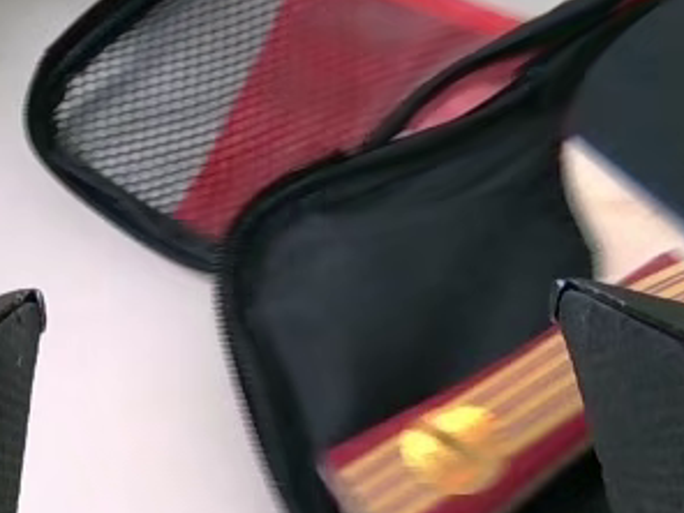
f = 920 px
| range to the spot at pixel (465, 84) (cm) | 25.6 |
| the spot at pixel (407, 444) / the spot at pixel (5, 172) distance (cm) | 16.3 |
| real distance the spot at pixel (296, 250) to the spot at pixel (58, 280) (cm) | 7.5 |
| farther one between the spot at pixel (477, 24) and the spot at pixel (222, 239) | spot at pixel (477, 24) |
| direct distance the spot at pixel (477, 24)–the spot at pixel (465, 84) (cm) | 2.7 |
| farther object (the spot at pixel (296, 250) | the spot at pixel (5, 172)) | spot at pixel (5, 172) |
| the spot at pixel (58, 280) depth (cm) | 25.6 |
